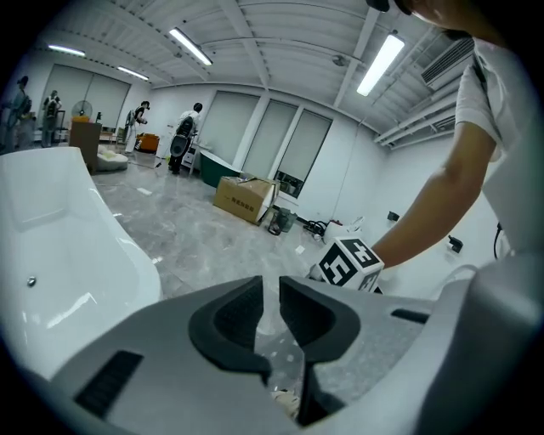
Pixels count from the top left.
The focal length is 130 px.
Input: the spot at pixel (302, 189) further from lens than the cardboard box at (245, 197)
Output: yes
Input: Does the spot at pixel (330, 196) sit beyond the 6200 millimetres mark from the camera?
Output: no
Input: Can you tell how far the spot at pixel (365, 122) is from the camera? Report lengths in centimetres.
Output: 213.6 centimetres
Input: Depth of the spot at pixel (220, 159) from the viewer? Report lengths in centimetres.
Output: 311.1 centimetres
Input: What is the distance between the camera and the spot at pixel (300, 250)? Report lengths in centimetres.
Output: 172.3 centimetres
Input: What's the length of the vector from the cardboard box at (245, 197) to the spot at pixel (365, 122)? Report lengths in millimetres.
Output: 3139 millimetres
